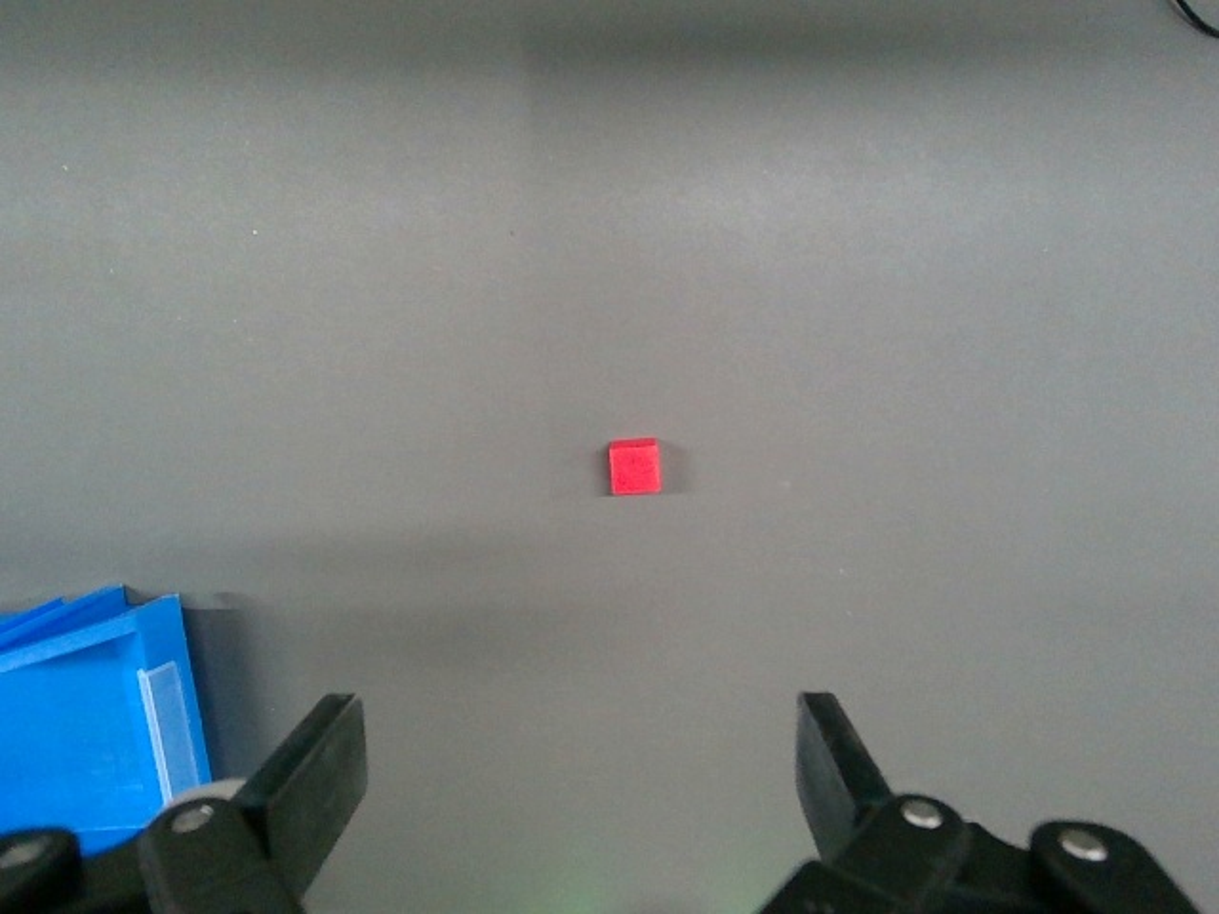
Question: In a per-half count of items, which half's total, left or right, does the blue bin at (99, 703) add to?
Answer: Left

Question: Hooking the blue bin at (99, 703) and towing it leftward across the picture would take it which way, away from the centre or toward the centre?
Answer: Away from the centre

